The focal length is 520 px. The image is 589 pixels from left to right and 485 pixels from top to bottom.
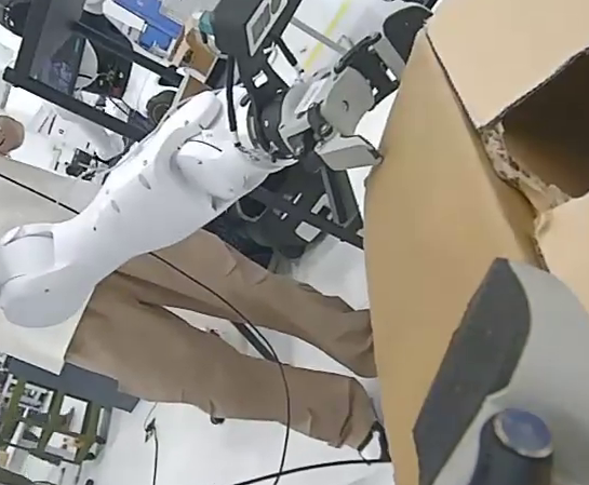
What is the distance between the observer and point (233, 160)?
1.649ft

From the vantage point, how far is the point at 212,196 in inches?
21.90

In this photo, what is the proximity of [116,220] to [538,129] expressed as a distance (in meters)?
0.445

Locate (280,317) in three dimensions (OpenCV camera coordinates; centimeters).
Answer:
(-3.4, 15.8, 103.5)

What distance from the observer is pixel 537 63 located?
22.7 centimetres

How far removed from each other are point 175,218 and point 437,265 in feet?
1.236

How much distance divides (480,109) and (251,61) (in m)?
0.218

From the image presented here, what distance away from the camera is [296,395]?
106.4cm

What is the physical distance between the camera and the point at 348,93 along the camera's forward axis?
0.416 metres

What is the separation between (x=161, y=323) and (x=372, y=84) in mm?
664

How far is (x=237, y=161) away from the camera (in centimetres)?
50.3

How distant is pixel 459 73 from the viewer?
0.884 ft

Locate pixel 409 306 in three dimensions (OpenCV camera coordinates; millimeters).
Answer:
(57, 35, 275)

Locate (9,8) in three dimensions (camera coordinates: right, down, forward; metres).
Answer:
(-0.881, -0.713, 1.504)

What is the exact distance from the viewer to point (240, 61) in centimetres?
40.5

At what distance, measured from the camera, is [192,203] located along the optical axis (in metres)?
0.564

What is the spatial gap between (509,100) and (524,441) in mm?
193
